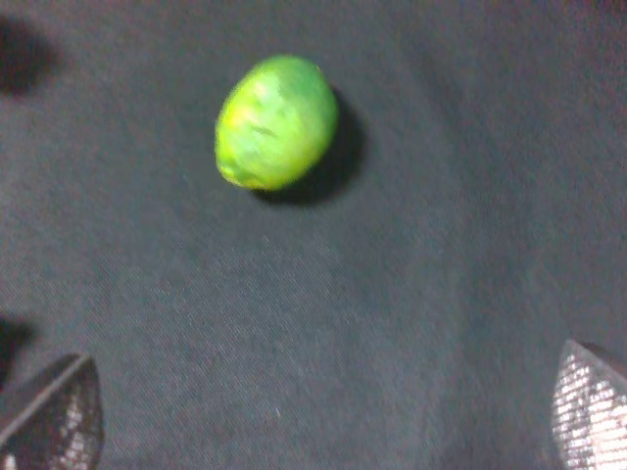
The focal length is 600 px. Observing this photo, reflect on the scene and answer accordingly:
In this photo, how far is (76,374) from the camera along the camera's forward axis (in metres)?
0.101

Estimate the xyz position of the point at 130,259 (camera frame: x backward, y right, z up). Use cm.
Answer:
(-38.1, -11.8, -1.5)

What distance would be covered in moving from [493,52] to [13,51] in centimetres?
31.9

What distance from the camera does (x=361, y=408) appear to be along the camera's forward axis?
0.377 metres

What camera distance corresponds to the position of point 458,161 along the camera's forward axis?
40.0 cm

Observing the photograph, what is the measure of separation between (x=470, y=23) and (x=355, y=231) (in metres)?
0.165

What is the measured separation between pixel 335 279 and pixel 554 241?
14.7 cm

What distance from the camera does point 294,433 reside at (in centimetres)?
37.4

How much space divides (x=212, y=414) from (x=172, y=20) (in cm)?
25.9

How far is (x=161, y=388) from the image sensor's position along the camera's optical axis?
373 millimetres

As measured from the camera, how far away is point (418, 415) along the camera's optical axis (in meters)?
0.379

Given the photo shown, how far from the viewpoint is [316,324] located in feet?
1.255

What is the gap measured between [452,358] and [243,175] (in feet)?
0.578

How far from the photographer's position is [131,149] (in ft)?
1.280

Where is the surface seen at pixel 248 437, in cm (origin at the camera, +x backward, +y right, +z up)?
(-37.2, -4.2, -12.4)

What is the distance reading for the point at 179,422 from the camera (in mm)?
371

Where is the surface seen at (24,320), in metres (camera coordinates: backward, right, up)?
(-0.374, -0.181, -0.052)

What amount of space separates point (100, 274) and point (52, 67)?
0.461 feet
